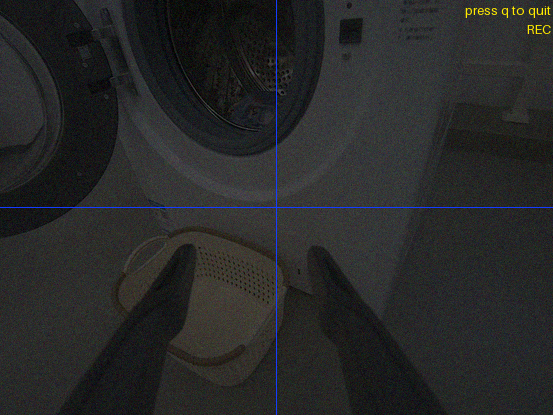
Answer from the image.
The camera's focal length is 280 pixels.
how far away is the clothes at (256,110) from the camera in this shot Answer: 0.542 metres
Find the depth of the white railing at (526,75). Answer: 0.828 metres
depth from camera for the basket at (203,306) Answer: 0.574 metres
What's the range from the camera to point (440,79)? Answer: 0.260 metres
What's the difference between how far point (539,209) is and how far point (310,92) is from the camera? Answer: 0.356 metres
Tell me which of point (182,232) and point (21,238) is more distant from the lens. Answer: point (21,238)
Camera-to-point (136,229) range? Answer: 0.786 metres
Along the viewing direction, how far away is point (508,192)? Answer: 0.756 metres
